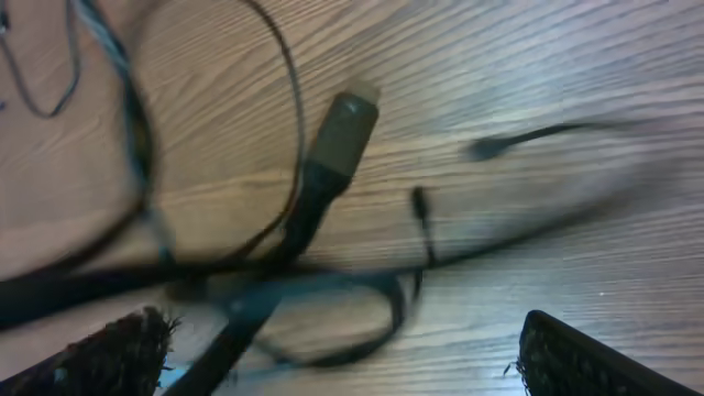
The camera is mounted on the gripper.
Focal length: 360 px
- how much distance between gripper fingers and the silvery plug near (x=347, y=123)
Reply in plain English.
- About 238 mm straight-line.
